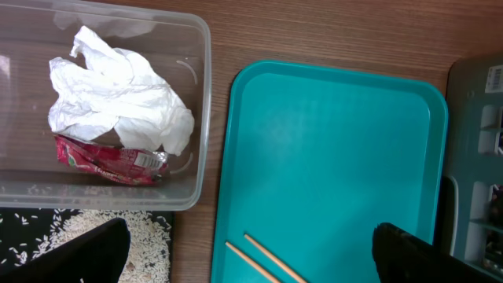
Left or right: which direction should I push the red wrapper to close its gap with the photo's centre line?
right
Hit the red wrapper from its left side, as seen in the image: would it move toward the picture's middle?
yes
